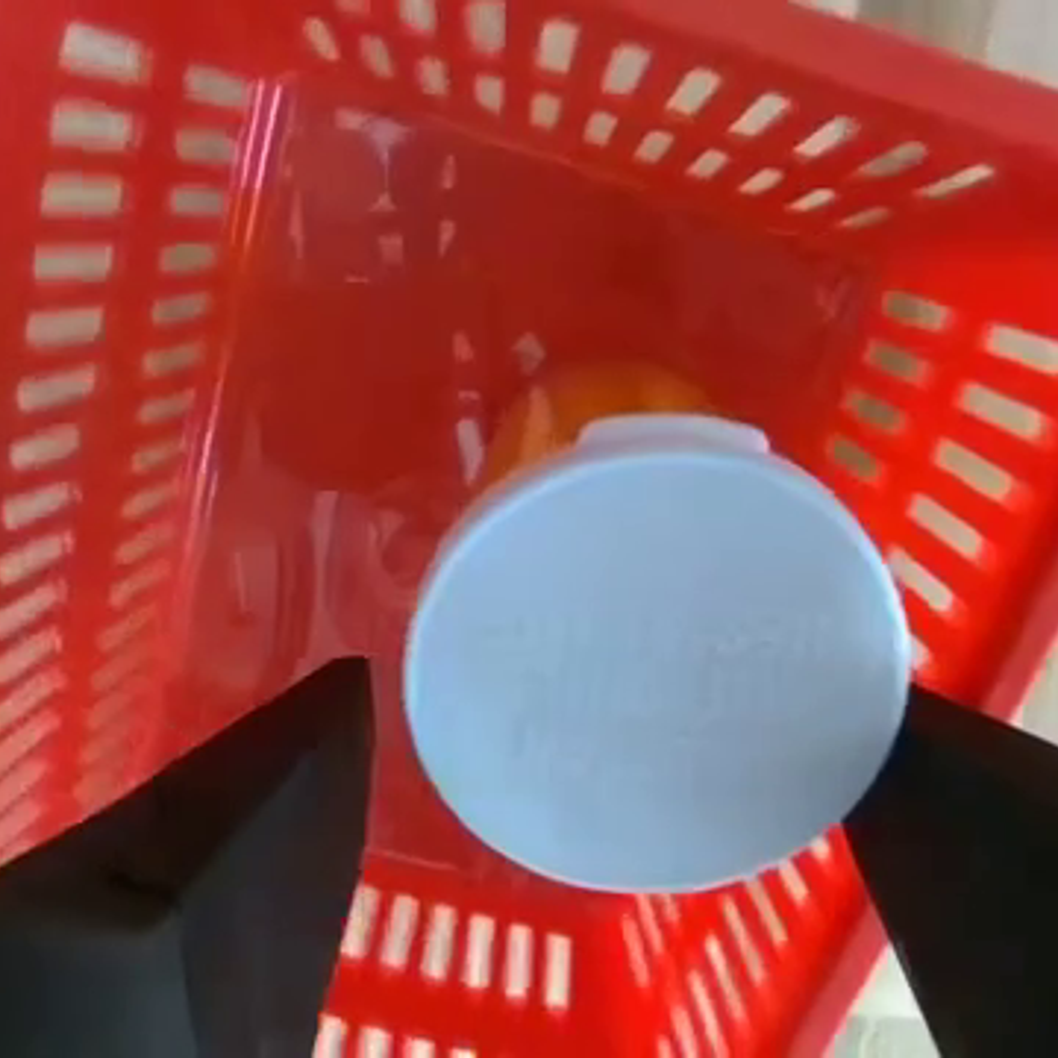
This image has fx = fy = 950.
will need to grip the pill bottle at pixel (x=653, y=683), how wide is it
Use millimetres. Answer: Around 43 millimetres, I'd say.
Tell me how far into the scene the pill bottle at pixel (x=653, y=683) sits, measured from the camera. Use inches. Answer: Maybe 3.1 inches.
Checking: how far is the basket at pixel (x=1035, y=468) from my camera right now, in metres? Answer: That's 0.099 metres.
